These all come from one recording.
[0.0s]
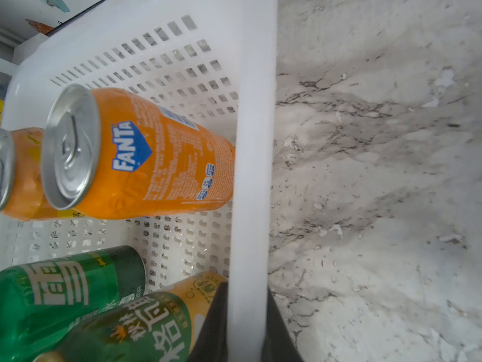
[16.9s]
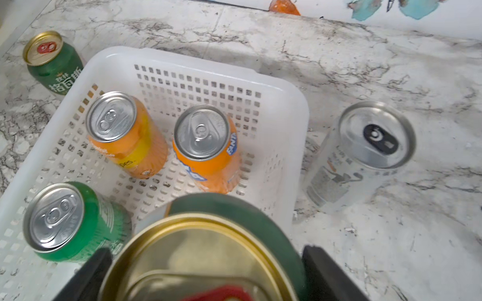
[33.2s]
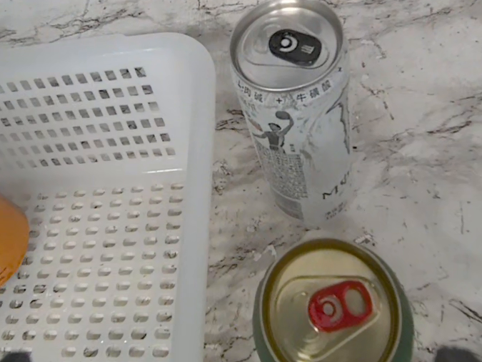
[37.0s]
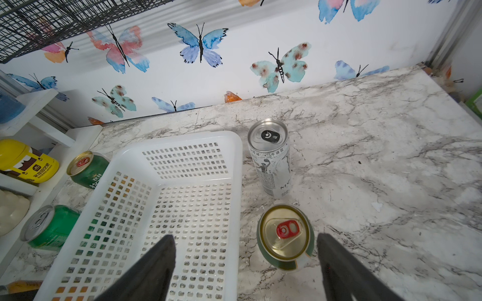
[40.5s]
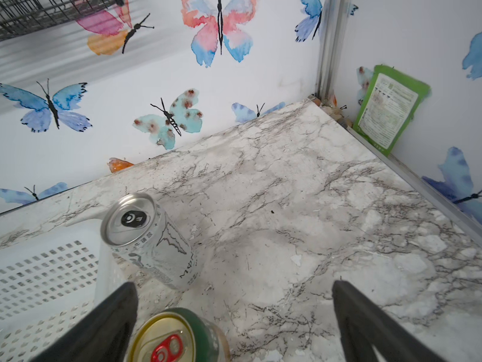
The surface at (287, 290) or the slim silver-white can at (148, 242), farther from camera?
the surface at (287, 290)

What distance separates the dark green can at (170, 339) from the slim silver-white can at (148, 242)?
0.074 m

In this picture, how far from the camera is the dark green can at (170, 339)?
0.152 m

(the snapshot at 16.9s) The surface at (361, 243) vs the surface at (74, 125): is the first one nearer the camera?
no

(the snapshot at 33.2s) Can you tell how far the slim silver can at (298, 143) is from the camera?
0.238 m

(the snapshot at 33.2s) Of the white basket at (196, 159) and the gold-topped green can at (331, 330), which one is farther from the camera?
the white basket

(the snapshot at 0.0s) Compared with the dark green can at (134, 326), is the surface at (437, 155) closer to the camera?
no

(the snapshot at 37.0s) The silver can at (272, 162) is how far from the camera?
0.220 m

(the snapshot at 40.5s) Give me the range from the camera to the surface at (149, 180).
0.415 m

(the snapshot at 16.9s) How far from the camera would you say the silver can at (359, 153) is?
0.214 m

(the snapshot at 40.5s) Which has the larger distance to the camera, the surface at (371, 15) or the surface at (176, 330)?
the surface at (371, 15)

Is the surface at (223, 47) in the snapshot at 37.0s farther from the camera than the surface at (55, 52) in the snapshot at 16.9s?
yes

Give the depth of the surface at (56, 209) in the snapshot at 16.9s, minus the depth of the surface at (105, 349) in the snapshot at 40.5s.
0.142 m

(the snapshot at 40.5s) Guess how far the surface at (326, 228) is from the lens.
0.307 m

